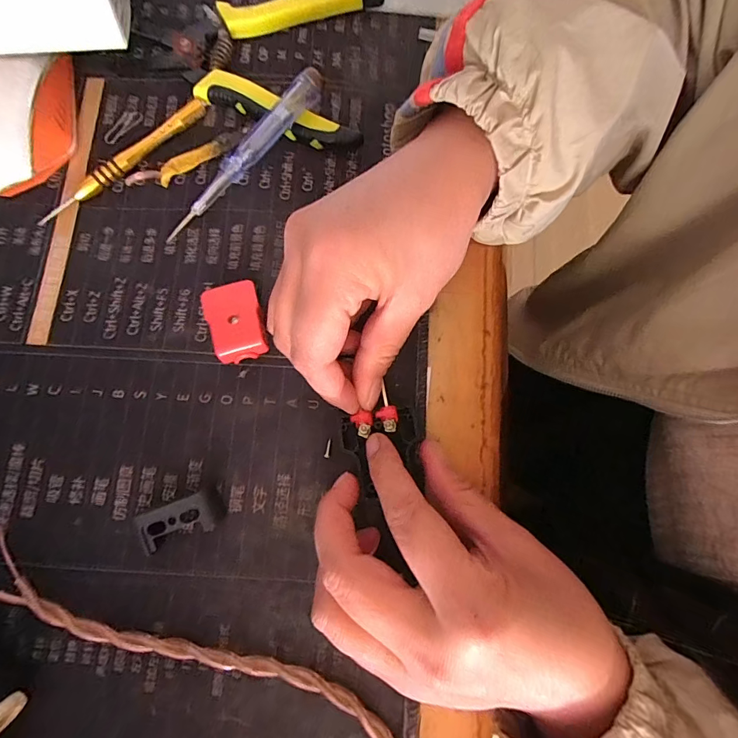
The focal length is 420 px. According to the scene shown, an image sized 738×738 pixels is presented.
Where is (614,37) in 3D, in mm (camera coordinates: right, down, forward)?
(104, -141, 178)

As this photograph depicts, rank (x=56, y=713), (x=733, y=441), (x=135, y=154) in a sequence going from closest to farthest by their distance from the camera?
(x=56, y=713) → (x=733, y=441) → (x=135, y=154)

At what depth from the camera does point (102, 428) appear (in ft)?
0.719

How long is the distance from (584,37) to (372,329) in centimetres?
14.9

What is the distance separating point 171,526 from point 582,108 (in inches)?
10.28

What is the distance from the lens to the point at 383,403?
213 millimetres

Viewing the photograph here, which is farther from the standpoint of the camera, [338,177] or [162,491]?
[338,177]

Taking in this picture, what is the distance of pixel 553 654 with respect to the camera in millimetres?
153

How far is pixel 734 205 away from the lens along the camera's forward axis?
22.2cm

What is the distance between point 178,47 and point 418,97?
170mm

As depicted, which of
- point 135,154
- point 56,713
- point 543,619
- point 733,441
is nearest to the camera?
point 543,619

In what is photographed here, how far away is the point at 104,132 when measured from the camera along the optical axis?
0.256 metres

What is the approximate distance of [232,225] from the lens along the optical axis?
0.240m

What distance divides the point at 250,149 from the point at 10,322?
6.44 inches

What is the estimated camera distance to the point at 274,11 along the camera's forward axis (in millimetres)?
260

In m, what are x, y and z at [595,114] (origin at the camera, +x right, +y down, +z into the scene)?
(0.096, -0.108, 0.179)

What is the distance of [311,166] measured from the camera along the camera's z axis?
9.80 inches

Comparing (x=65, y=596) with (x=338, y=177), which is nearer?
(x=65, y=596)

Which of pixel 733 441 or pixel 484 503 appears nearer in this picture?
pixel 484 503

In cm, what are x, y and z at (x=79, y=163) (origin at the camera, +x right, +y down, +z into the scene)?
(-17.4, -12.3, 25.1)

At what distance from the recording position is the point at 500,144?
17.5 cm

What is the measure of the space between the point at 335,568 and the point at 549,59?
0.217 m

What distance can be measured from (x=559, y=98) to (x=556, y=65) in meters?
0.012
